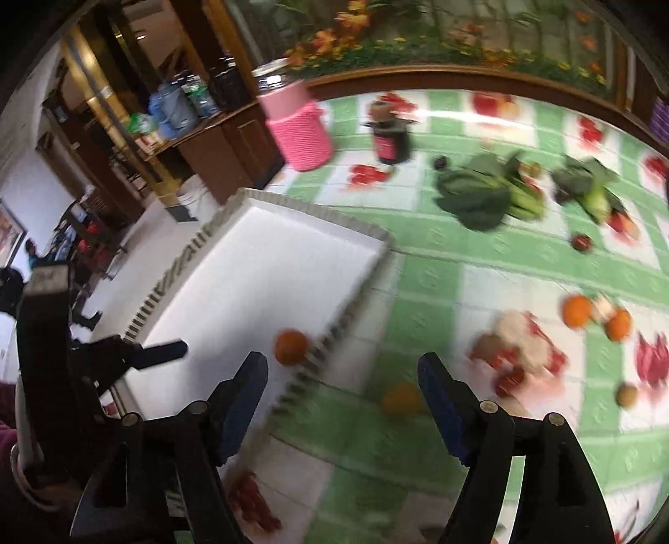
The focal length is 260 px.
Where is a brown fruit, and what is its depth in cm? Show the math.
Position in the image: (291, 344)
Opposite edges: (291, 329), (291, 365)
Size in the image = 365 − 329 = 36 px
Physical size ≈ 3.0 cm
Distance = focal length × physical size ÷ size in the image = 260 × 3.0 ÷ 36 = 21.7 cm
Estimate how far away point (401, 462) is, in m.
0.15
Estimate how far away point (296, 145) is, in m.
0.34
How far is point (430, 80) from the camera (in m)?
0.75
